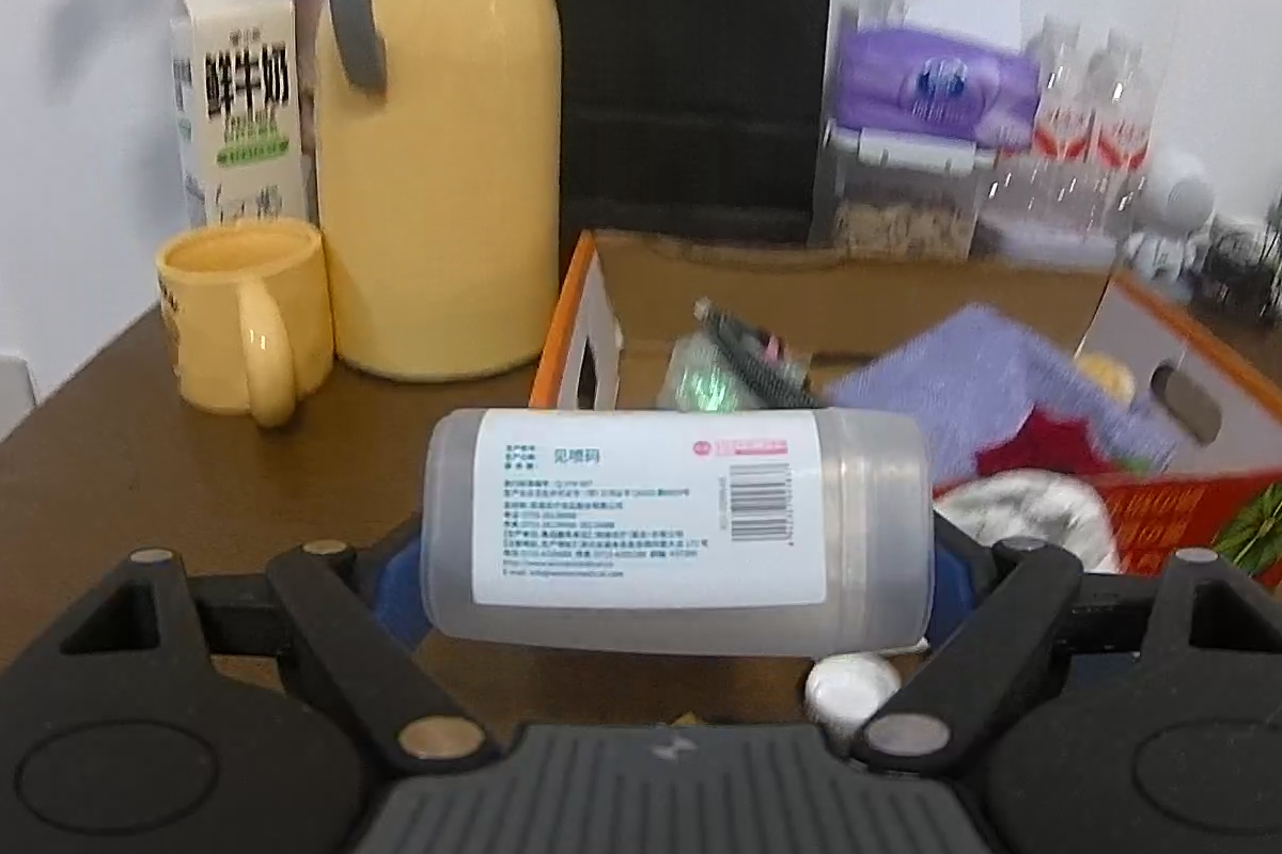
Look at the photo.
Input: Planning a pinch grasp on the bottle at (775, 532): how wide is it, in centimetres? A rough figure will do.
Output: About 4 centimetres
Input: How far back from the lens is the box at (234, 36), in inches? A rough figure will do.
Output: About 16 inches
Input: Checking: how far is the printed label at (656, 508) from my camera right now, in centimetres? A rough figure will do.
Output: About 11 centimetres
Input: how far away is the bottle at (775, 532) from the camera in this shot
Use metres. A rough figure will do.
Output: About 0.11 metres
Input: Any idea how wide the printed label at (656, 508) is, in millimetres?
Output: About 29 millimetres
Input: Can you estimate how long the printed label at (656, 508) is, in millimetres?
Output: About 52 millimetres
